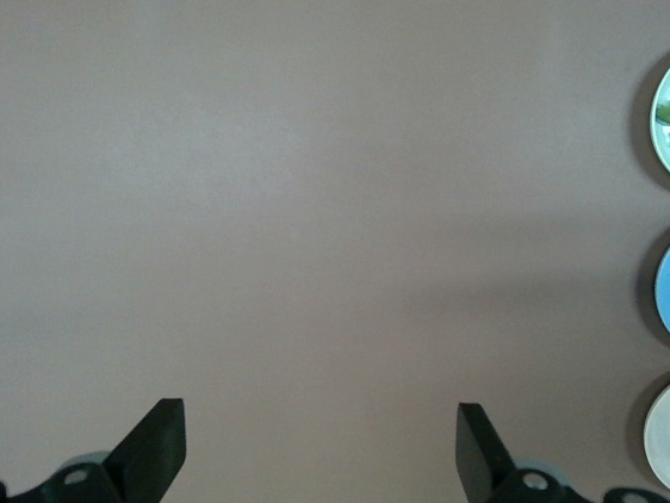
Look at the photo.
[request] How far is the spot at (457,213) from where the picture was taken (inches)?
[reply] Approximately 24.0 in.
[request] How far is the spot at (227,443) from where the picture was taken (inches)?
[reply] Approximately 26.5 in.
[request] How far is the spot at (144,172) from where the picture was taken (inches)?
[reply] Approximately 24.7 in.
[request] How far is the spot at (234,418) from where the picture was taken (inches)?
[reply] Approximately 26.3 in.
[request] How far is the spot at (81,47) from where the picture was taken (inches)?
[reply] Approximately 23.9 in.
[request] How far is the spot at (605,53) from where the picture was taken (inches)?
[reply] Approximately 22.4 in.
